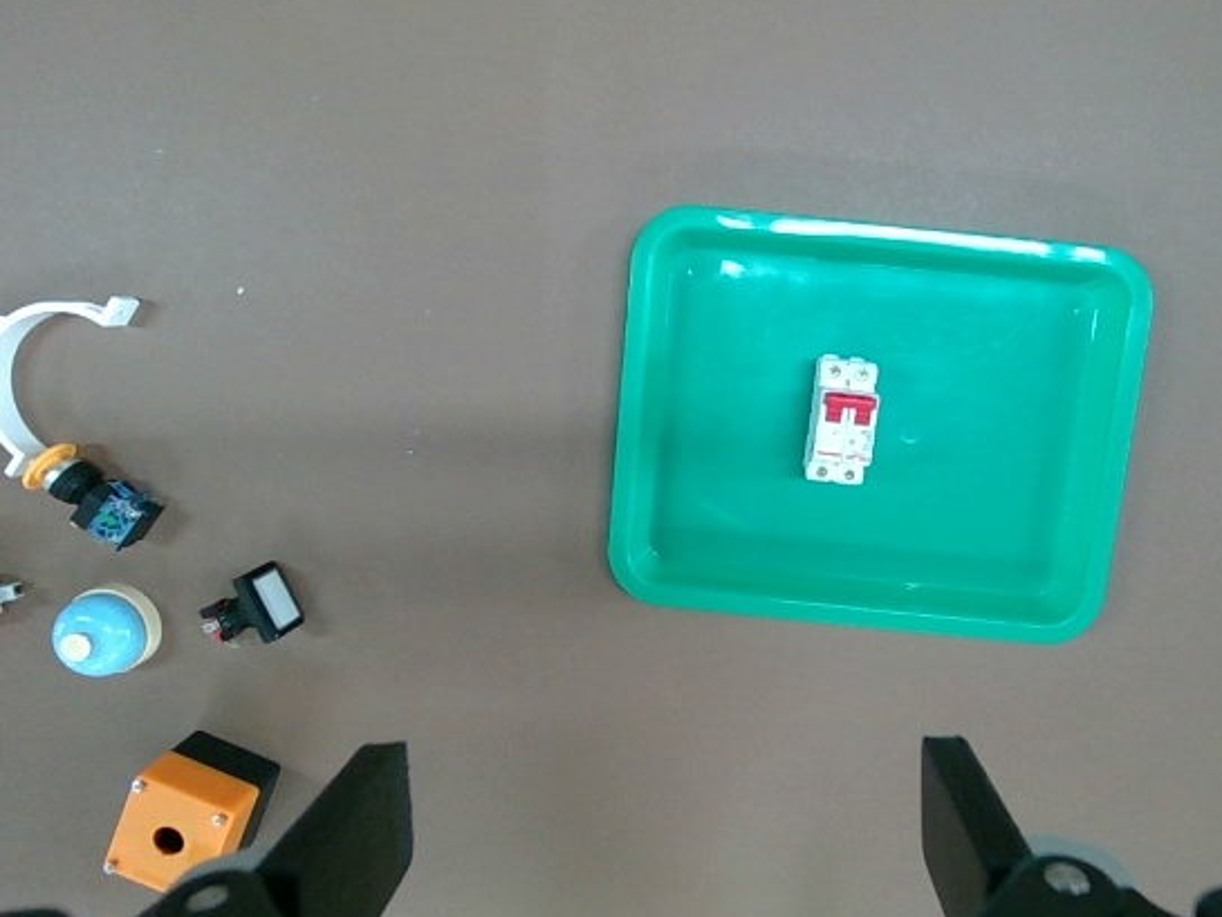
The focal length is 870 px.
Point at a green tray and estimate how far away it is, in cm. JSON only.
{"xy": [1003, 344], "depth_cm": 57.8}
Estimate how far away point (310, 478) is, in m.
0.608
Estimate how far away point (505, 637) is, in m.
0.621
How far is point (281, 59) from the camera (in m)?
0.565
